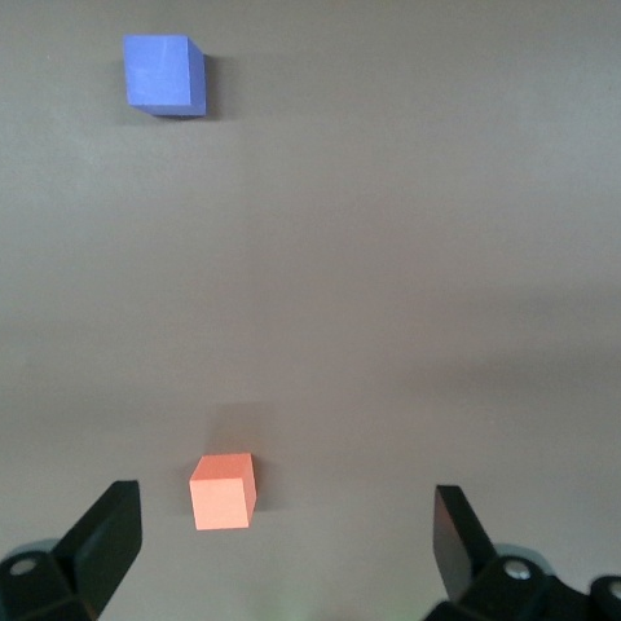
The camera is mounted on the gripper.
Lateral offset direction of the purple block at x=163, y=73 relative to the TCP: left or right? Left.
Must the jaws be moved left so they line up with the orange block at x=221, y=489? Yes.
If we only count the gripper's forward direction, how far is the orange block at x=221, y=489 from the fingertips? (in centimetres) 38cm.
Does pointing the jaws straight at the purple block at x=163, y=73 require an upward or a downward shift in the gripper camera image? Up.
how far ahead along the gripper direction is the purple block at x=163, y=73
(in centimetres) 33cm.
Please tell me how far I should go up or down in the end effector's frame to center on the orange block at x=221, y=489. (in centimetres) Down by 18cm.
